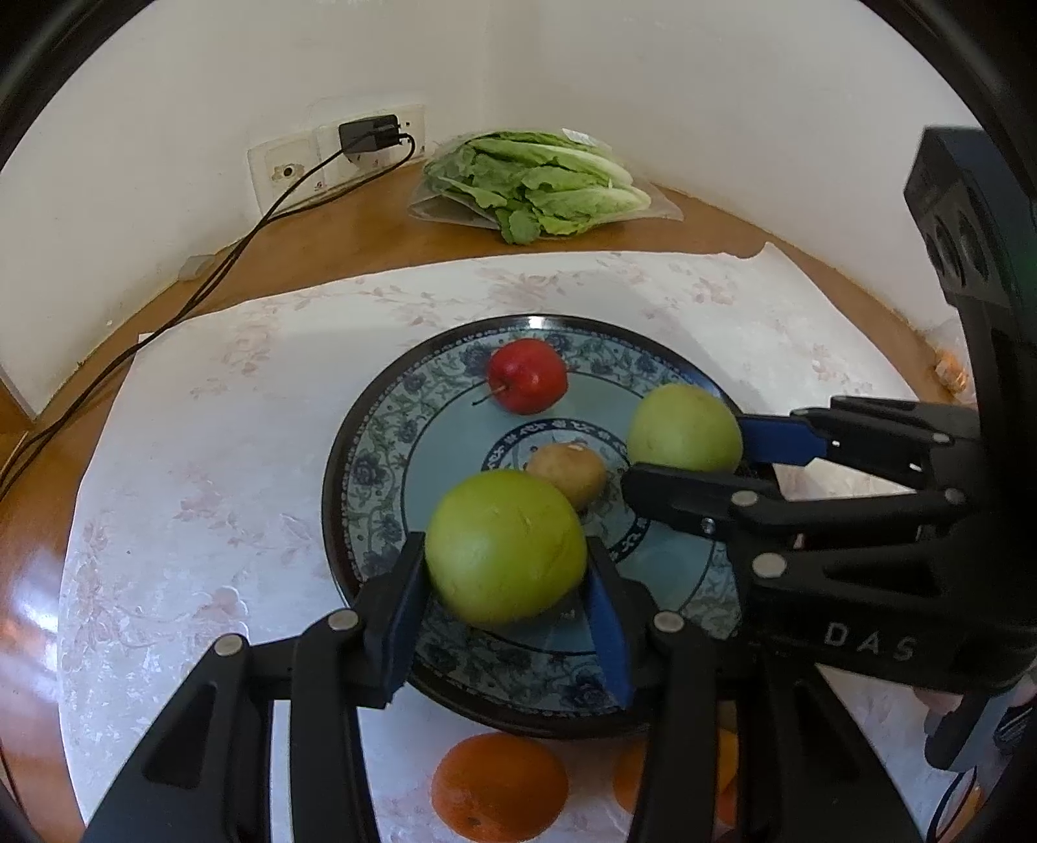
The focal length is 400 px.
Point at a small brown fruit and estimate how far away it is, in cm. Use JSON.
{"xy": [568, 474], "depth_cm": 12.6}
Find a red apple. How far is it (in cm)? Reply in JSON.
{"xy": [527, 375], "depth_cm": 14.9}
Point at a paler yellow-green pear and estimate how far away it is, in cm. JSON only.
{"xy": [684, 428], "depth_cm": 11.9}
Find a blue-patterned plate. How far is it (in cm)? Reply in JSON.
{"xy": [363, 467], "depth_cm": 14.0}
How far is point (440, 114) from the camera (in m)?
0.437
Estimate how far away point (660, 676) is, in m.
0.065
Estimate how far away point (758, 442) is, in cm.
13.2
